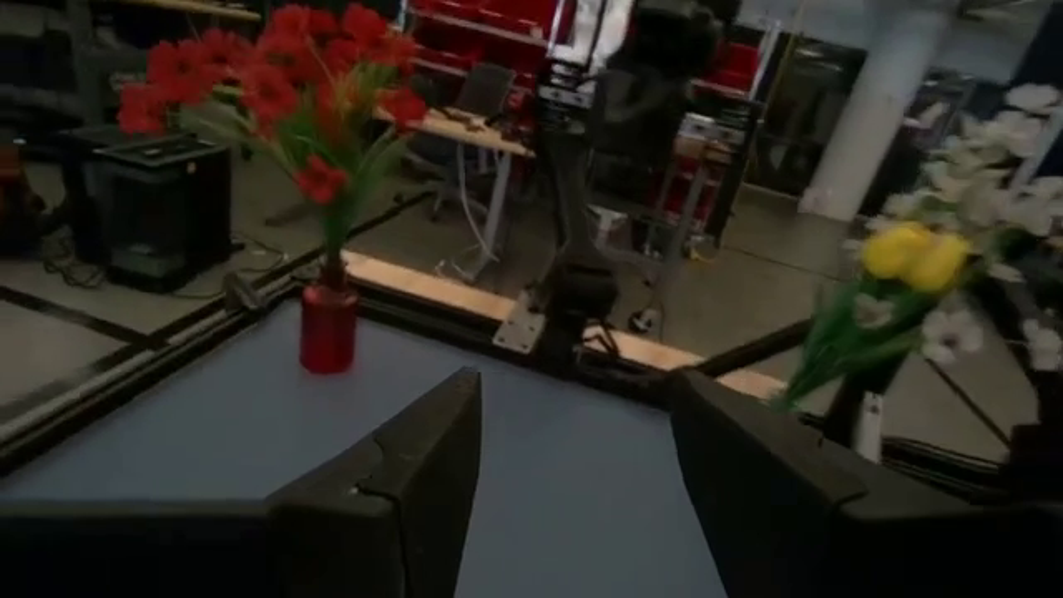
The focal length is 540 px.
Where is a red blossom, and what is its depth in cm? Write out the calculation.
Location: (319, 180)
Edges: (304, 168), (336, 192)
Size in the image = √((336 - 304)² + (192 - 168)²) = 40 px
Real size ≈ 2.8 cm
Depth = focal length · real size / size in the image = 540 · 2.8 / 40 = 37.8 cm
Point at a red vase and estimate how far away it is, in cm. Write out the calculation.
Location: (329, 299)
Edges: (328, 284), (328, 372)
Size in the image = 372 - 284 = 88 px
Real size ≈ 10.0 cm
Depth = focal length · real size / size in the image = 540 · 10.0 / 88 = 61.4 cm
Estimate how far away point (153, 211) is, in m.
2.073
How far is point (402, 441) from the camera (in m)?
0.073
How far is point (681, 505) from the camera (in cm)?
54.0
